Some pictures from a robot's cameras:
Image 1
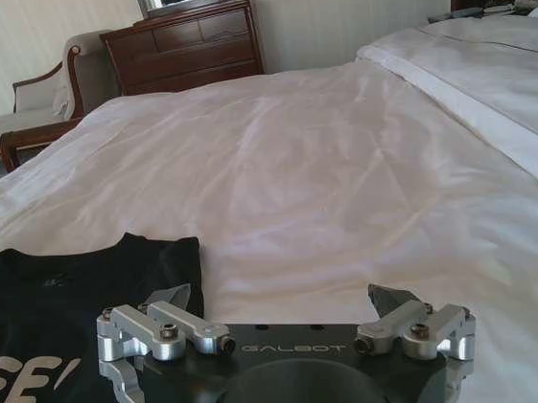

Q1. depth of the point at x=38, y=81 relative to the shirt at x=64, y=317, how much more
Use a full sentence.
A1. The extra depth of the point at x=38, y=81 over the shirt at x=64, y=317 is 290.7 centimeters.

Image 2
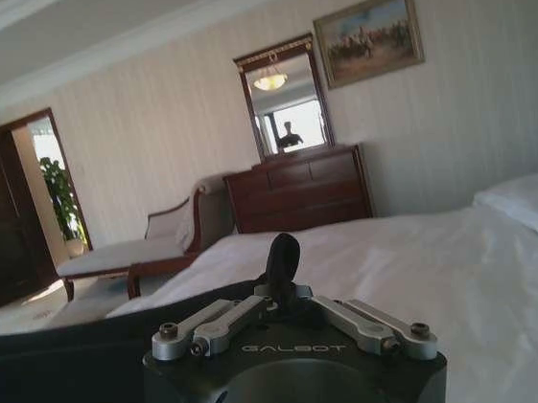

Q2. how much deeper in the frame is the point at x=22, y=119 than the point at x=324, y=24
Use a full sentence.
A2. The additional distance from the camera to the point at x=22, y=119, beyond the point at x=324, y=24, is 115.3 centimeters.

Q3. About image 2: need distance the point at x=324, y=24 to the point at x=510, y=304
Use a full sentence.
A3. The straight-line distance between the point at x=324, y=24 and the point at x=510, y=304 is 311.1 centimeters.

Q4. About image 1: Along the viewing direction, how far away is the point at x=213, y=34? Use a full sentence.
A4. In camera coordinates, the point at x=213, y=34 has a depth of 277.7 centimeters.

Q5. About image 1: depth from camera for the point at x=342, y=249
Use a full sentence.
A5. Looking through the camera, the point at x=342, y=249 is about 43.7 centimeters away.

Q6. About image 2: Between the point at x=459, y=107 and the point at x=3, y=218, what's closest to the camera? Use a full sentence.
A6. Comparing the point at x=459, y=107 with the point at x=3, y=218, the nearer to the camera is the point at x=459, y=107.

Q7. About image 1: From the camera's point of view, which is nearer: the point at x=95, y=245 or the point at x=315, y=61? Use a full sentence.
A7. The point at x=95, y=245 and the point at x=315, y=61 differ in depth, and the closer of them is the point at x=95, y=245.

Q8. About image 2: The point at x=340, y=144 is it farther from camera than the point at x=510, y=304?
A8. yep

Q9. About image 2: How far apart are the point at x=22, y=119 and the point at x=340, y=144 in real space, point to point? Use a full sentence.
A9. As the crow flies, the point at x=22, y=119 to the point at x=340, y=144 is 373.0 centimeters.

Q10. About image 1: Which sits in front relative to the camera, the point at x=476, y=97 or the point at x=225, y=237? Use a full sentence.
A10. From the camera's viewpoint, the closer of the point at x=476, y=97 and the point at x=225, y=237 is the point at x=225, y=237.

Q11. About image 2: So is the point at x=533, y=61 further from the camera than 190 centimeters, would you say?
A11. yep

